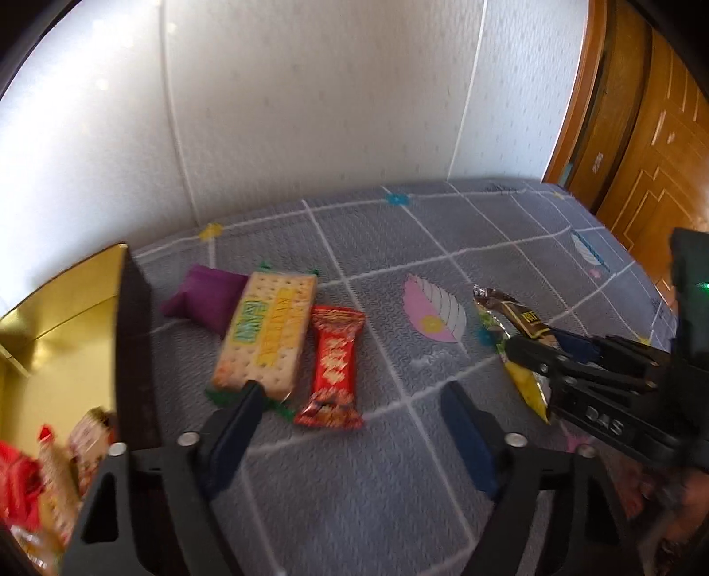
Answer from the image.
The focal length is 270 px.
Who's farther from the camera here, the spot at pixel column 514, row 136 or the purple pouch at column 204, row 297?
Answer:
the spot at pixel column 514, row 136
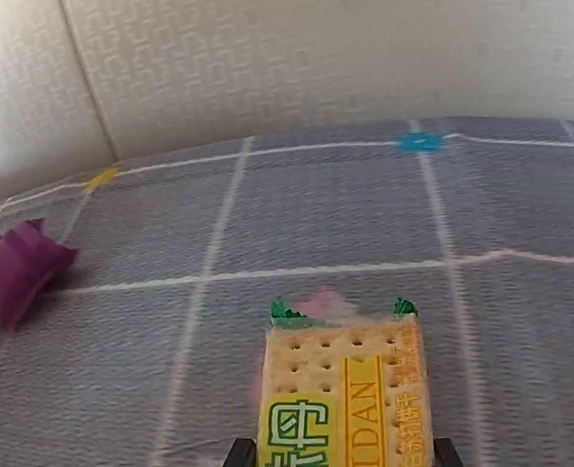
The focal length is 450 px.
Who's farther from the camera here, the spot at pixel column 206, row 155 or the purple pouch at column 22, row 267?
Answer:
the spot at pixel column 206, row 155
